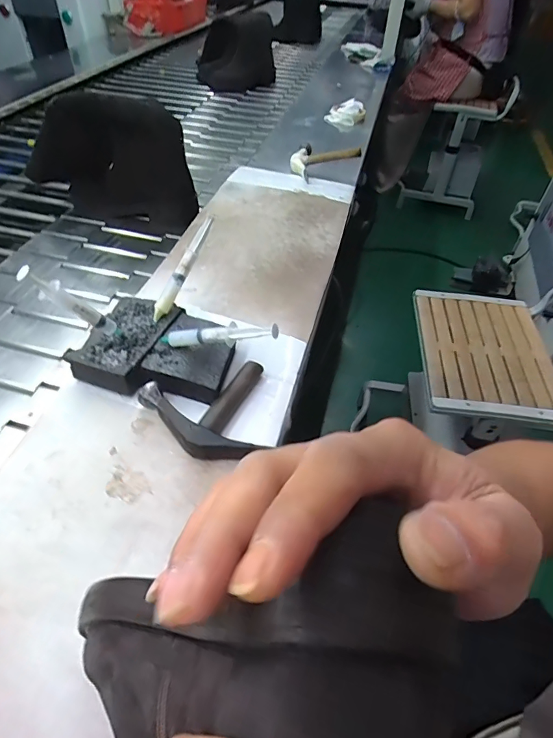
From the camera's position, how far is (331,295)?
5.324 ft

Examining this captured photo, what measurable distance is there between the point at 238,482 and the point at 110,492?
0.301 metres

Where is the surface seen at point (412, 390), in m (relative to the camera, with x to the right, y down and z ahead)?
(0.369, 0.059, 1.177)

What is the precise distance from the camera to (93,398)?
1.561ft

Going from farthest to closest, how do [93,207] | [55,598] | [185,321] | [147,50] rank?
[147,50]
[93,207]
[185,321]
[55,598]

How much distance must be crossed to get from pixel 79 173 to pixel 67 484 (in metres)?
0.694

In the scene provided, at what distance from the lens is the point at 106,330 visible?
1.559ft

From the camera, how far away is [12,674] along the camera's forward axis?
30.6cm

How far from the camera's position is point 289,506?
0.123 metres

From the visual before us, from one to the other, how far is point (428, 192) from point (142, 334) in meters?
2.181

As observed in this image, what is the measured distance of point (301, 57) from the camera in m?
1.816

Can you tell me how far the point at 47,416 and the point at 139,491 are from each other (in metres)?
0.138

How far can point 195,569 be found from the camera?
12.8 cm

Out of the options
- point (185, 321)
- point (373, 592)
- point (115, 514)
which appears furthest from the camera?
point (185, 321)

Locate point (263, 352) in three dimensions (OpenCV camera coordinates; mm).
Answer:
(-16, -20, 528)

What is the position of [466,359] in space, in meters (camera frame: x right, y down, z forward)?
(0.418, -0.021, 0.956)

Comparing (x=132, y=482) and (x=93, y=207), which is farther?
(x=93, y=207)

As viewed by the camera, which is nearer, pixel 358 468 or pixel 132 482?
pixel 358 468

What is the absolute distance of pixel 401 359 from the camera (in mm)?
1582

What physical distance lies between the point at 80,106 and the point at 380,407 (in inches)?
42.02

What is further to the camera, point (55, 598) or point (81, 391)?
point (81, 391)

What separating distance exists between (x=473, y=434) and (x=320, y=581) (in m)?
0.872

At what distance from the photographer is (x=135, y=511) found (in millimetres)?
393
